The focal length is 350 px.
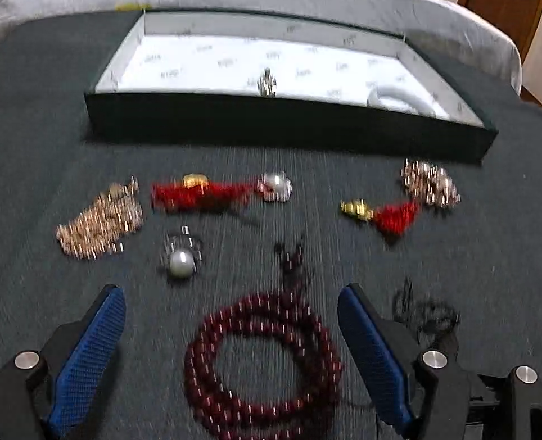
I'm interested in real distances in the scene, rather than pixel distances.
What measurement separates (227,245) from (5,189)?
14.5 cm

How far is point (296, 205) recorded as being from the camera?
0.652 feet

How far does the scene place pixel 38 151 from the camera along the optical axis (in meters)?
0.193

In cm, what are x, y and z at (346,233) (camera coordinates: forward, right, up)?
(19.1, 4.2, -0.8)

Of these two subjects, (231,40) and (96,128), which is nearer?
(96,128)

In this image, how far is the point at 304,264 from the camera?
0.566 ft

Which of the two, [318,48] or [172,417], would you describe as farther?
[318,48]

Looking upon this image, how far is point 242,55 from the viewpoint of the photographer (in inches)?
12.81

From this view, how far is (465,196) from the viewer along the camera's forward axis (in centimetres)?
23.5

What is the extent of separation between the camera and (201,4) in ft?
1.661

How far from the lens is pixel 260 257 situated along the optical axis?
0.561 ft

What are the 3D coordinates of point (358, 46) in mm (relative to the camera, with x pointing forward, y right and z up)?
(384, 114, 213)

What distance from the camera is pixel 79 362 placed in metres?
0.072

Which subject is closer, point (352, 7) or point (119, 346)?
point (119, 346)

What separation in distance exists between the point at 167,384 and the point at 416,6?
2.286 feet

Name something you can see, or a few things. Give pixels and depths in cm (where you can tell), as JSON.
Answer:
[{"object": "rose-gold chain", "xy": [100, 221]}, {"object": "dark red bead string", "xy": [263, 373]}, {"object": "pale bangle", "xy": [398, 98]}, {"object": "dark green tray", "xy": [289, 128], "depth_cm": 22.8}]

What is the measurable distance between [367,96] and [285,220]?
0.184m

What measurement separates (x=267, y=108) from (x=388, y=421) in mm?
188
